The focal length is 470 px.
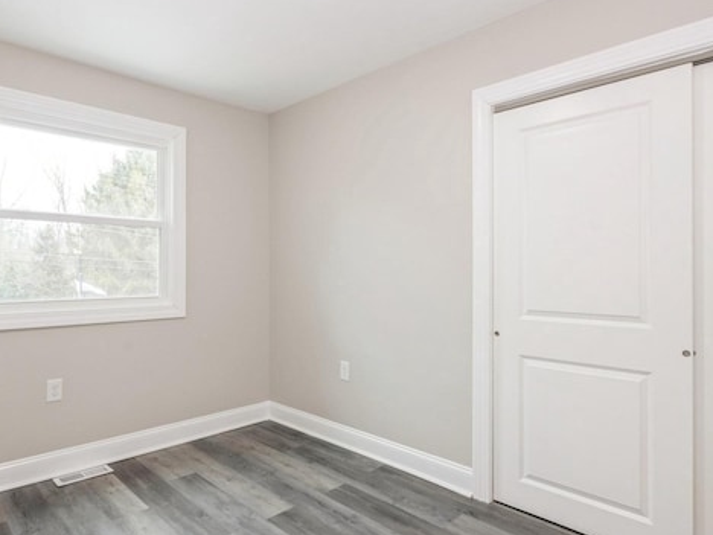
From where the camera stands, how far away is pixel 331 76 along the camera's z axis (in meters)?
3.13

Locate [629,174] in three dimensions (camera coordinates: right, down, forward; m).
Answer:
(1.17, -0.40, 2.10)

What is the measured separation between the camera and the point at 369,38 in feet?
8.58

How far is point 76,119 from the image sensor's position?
279 cm

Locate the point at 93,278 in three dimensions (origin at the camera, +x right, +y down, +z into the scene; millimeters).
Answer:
(-1697, 69, 2928)

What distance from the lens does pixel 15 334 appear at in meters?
2.55

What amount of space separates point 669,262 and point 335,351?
204 cm

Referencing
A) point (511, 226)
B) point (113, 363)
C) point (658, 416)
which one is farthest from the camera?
point (113, 363)

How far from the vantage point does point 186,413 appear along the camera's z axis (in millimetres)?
3305

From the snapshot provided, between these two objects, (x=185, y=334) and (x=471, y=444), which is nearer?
(x=471, y=444)

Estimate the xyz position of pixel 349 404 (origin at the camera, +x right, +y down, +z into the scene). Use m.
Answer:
(-0.05, 0.94, 3.20)

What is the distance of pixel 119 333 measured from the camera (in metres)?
2.98

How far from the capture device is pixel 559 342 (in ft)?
7.55

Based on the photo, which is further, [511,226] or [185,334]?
[185,334]

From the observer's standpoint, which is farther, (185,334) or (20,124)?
(185,334)

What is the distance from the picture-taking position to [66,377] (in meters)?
2.74

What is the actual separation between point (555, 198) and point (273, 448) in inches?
91.9

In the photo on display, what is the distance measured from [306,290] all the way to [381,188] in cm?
102

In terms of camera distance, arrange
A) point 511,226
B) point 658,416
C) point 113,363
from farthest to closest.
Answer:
point 113,363 → point 511,226 → point 658,416

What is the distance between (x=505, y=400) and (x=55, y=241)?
2.75m

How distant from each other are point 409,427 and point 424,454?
0.17 metres

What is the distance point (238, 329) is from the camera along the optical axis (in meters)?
3.66

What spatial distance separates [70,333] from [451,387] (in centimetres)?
229
